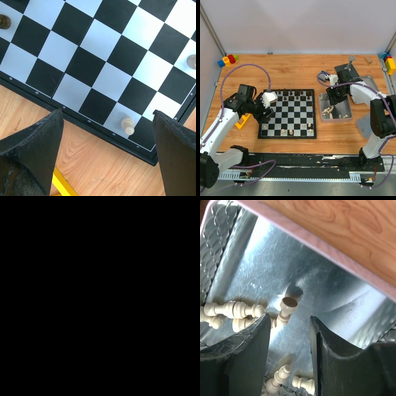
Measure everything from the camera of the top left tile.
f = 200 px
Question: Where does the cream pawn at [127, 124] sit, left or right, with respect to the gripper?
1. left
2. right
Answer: 2.

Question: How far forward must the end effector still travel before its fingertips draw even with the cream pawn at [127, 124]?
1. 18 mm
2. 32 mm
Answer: 2.

